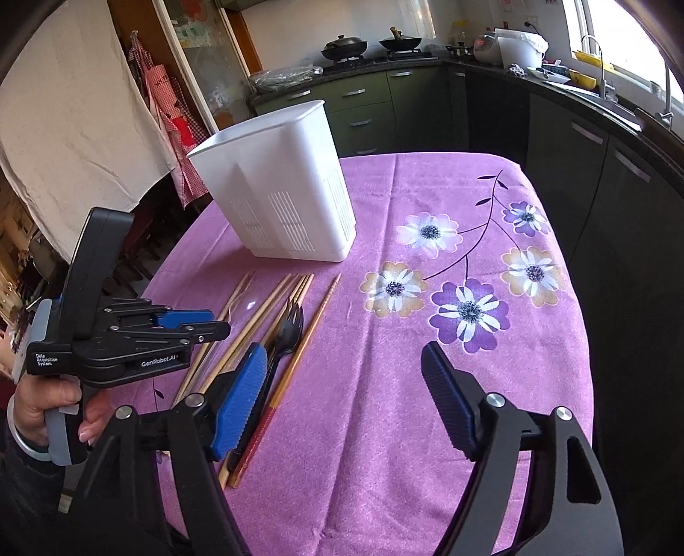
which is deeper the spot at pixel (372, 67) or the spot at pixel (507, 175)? the spot at pixel (372, 67)
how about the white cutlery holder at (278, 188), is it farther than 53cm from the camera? nope
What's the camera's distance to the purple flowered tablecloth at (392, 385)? 18.7cm
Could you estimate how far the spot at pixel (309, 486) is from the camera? 14.9cm
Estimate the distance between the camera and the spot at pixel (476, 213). 27.9cm
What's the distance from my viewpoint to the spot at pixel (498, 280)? 21.6cm
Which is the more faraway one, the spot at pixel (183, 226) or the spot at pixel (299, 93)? the spot at pixel (183, 226)
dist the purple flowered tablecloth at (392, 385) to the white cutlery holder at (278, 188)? 18.9cm
